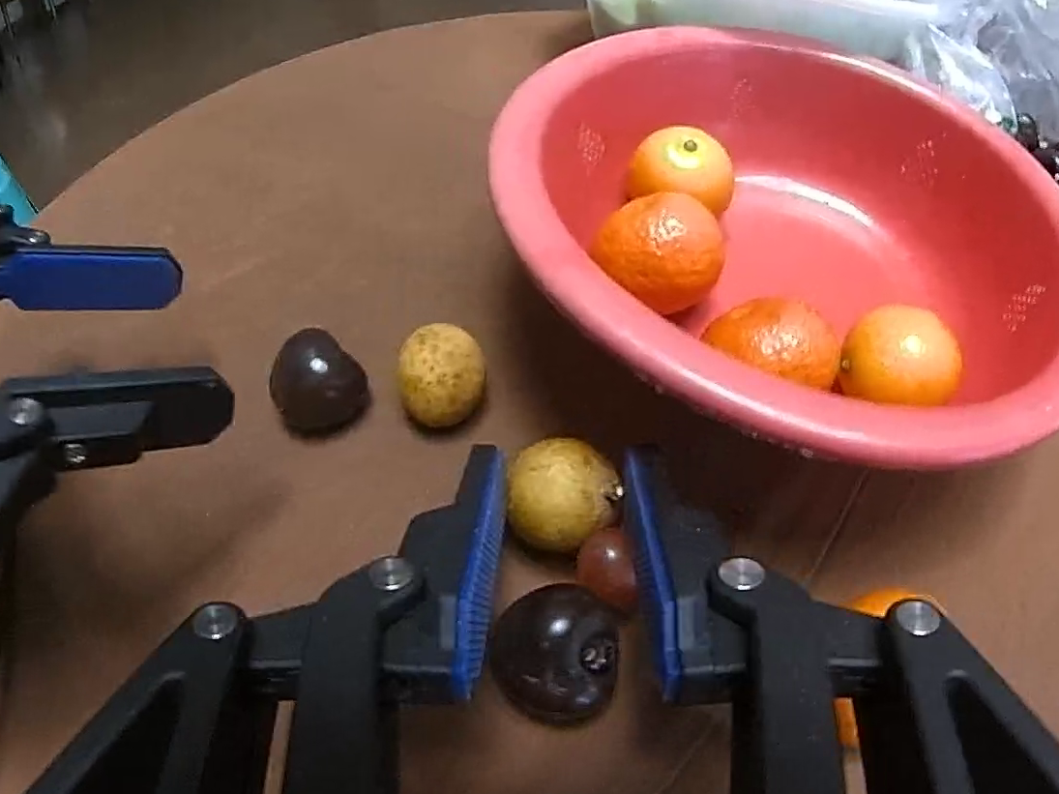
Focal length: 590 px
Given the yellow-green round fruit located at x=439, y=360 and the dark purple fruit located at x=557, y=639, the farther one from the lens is the yellow-green round fruit.
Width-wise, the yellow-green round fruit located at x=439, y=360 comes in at 0.023 m.
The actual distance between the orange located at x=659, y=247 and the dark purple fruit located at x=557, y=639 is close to 0.106 m.
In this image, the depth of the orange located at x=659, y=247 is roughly 0.164 m.
